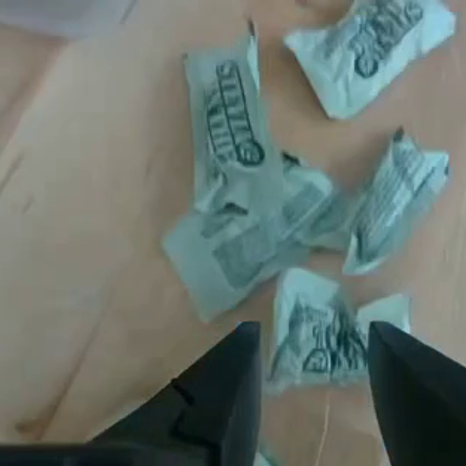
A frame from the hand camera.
In the camera image, is it false that the rectangular packet located at <410, 179> isn't on the white packet located at <320, 329>'s left?
A. no
B. yes
Answer: A
If this photo were mirrored side-to-side, on which side of centre would the rectangular packet located at <410, 179> be: left or right?
A. right
B. left
Answer: B
